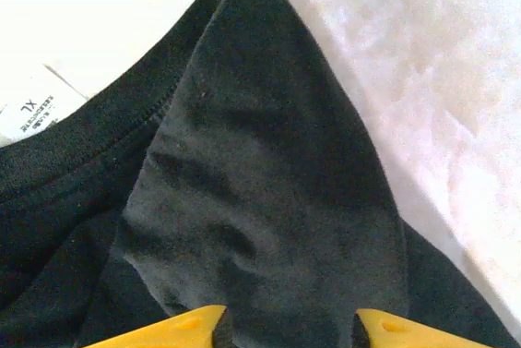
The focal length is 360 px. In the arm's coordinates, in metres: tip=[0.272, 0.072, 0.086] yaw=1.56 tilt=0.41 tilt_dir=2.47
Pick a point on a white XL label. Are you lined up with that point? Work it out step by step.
White XL label: at (32, 112)
Spot straight below the gripper: (253, 253)
Gap right in the image ≈ -0.084 m
Gap up in the image ≈ 0.058 m
Image right, in the arm's axes = (cos(yaw), sin(yaw)) = (cos(1.56), sin(1.56)) = (0.011, 1.000)
Image up, in the arm's axes = (-sin(yaw), cos(yaw)) = (-1.000, 0.011)
Move = gap right · image right + gap up · image up = -0.084 · (0.011, 1.000) + 0.058 · (-1.000, 0.011) = (-0.059, -0.083) m
Target = tip + move = (0.272, 0.072) + (-0.059, -0.083) = (0.213, -0.011) m
Distance to move = √((-0.059)² + (-0.083)²) = 0.102 m
Lined up (within 0.02 m)? 0.102 ≥ 0.02, so no
